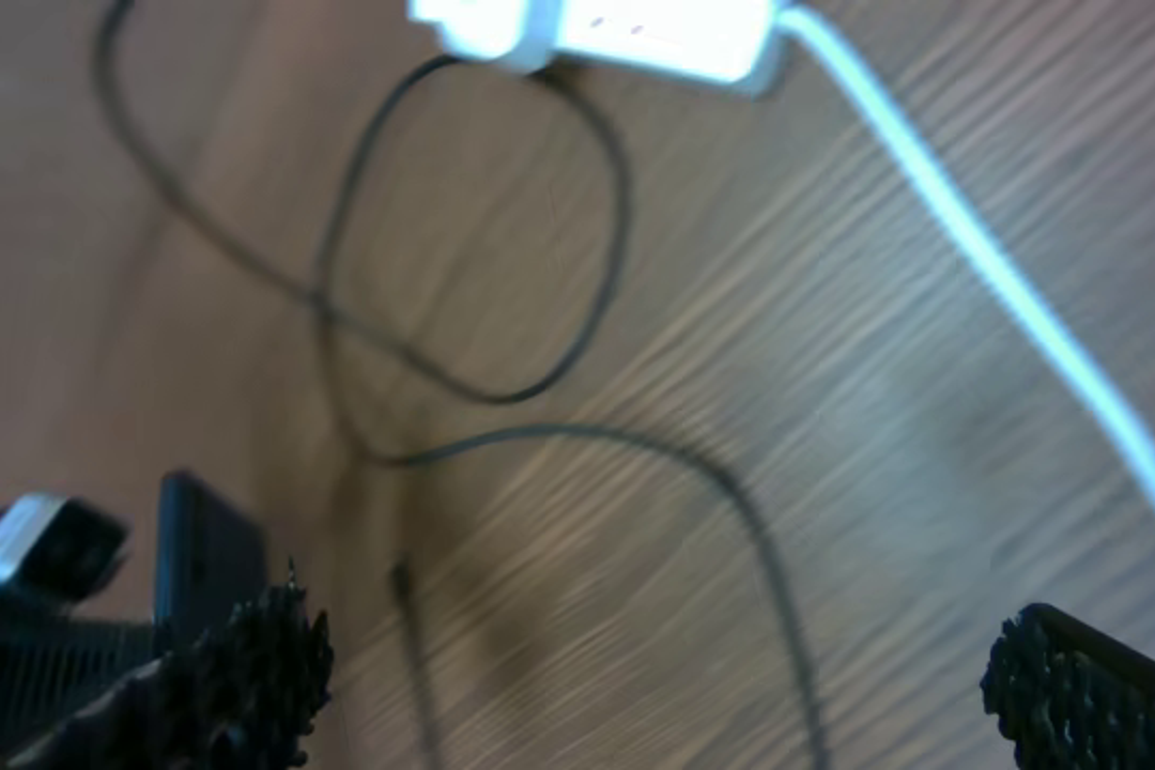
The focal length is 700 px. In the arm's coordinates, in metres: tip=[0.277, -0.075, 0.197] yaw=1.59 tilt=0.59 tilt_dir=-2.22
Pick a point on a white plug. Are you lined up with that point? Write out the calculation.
White plug: pixel (709, 41)
Going straight down, the gripper lands at: (918, 435)
Offset right in the picture ≈ -0.083 m
Offset up in the picture ≈ 0.159 m
Picture right, in the arm's axes = (cos(yaw), sin(yaw)) = (cos(1.59), sin(1.59)) = (-0.019, 1.000)
Picture up, in the arm's axes = (-sin(yaw), cos(yaw)) = (-1.000, -0.019)
Move = offset right × picture right + offset up × picture up = -0.083 × (-0.019, 1.000) + 0.159 × (-1.000, -0.019) = (-0.157, -0.086) m
Target = tip + move = (0.277, -0.075) + (-0.157, -0.086) = (0.120, -0.161) m
Distance to move = √((-0.157)² + (-0.086)²) = 0.179 m
Lined up (within 0.02 m)? 0.179 ≥ 0.02, so no
